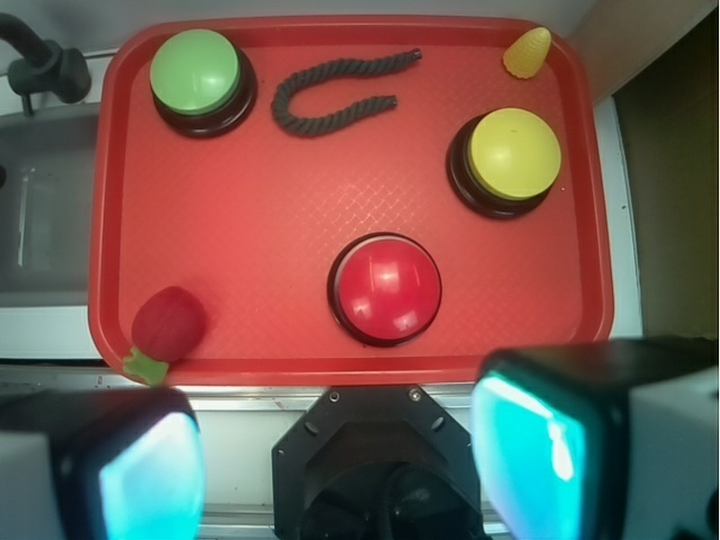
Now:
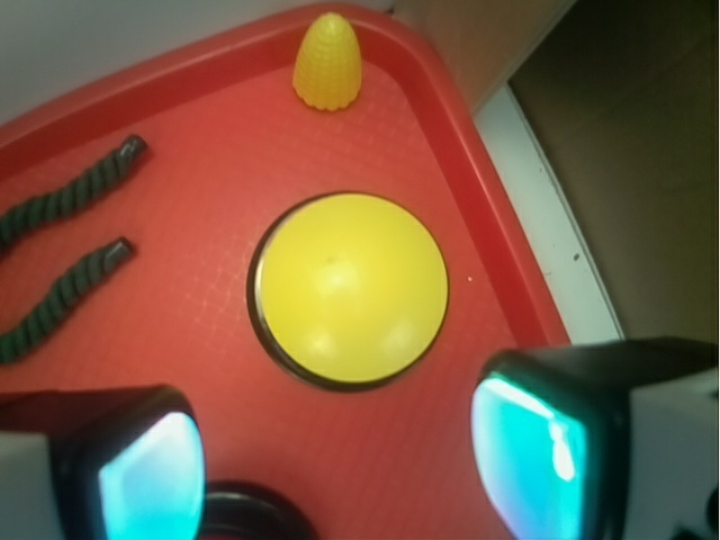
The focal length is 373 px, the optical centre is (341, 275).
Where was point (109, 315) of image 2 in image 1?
[372, 131]
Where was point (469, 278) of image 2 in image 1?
[563, 188]
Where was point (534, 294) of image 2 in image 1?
[596, 202]
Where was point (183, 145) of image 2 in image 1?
[438, 65]
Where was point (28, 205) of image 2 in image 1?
[351, 61]
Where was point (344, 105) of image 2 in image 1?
[526, 77]
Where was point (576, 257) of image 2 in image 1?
[623, 207]
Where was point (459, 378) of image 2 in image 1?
[538, 238]
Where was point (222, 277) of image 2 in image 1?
[435, 136]
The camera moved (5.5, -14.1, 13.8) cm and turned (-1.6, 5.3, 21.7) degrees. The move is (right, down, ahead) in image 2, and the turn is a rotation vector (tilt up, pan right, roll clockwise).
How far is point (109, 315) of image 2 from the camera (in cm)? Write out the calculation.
Same point in image 1: (372, 131)
Lens distortion: too large to triangulate
Depth: about 16.2 cm
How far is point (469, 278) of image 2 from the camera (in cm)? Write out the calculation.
Same point in image 1: (563, 188)
Lens distortion: too large to triangulate
Depth: about 17.8 cm
